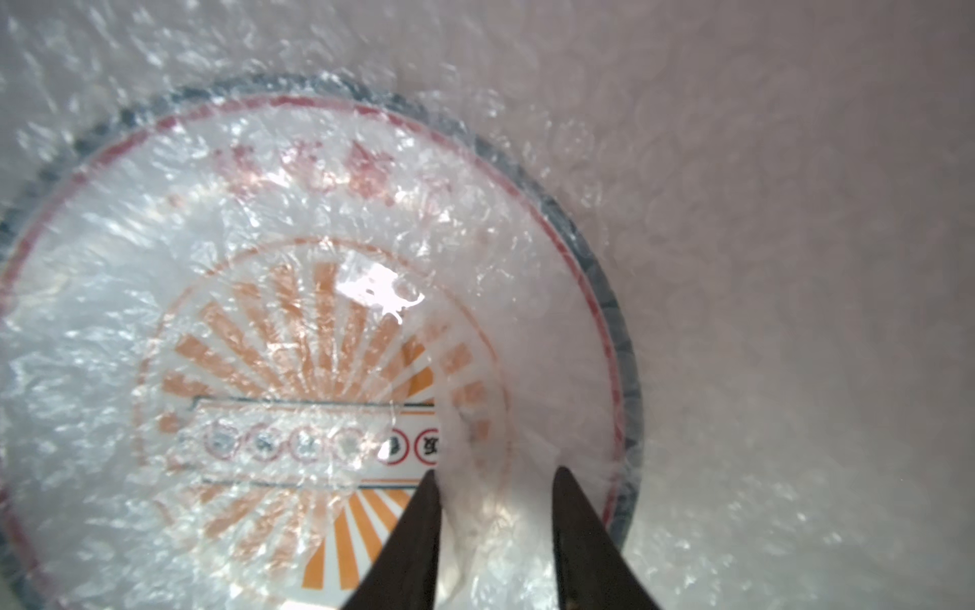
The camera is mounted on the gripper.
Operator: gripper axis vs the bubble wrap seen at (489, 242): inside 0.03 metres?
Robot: No.
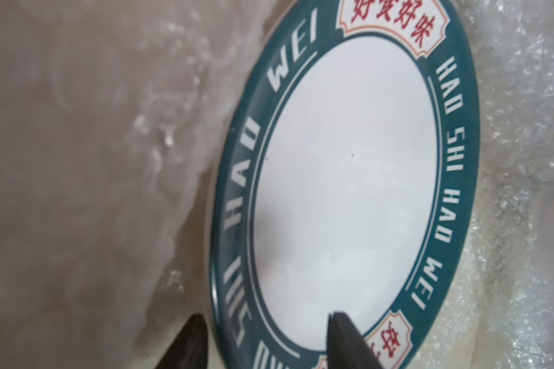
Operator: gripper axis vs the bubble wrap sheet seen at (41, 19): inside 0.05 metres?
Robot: No.
